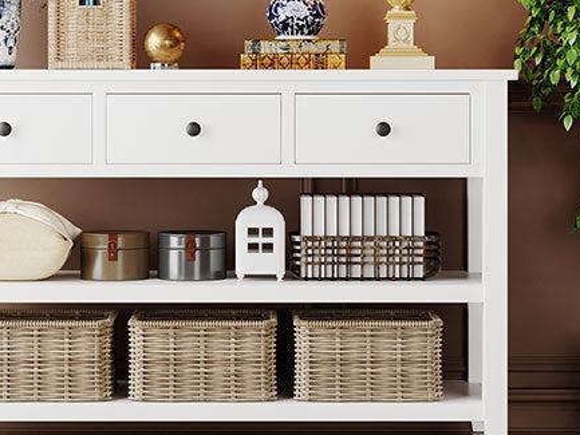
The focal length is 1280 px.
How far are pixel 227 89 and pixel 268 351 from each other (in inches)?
24.9

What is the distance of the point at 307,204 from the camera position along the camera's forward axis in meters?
3.10

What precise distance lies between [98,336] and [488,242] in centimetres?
94

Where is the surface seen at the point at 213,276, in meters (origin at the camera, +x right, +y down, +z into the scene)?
(-0.18, 0.14, 3.08)

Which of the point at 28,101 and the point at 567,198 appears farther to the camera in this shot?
the point at 567,198

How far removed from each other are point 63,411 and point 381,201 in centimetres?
90

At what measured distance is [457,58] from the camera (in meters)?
3.42

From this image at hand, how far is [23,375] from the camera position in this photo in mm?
3015

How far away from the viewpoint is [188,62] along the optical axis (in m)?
3.39

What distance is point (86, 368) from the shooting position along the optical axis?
9.92 feet

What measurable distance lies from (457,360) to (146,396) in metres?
0.89

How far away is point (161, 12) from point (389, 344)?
3.47 feet

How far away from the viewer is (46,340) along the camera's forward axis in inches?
118

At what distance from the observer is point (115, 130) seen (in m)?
2.96

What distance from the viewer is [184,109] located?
297cm

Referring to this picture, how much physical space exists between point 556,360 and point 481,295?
53 cm

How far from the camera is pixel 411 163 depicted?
3.02 m

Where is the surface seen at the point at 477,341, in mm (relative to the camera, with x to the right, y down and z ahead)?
(463, 308, 3265)

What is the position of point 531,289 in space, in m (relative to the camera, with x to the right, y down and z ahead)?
(0.63, 0.19, 3.48)
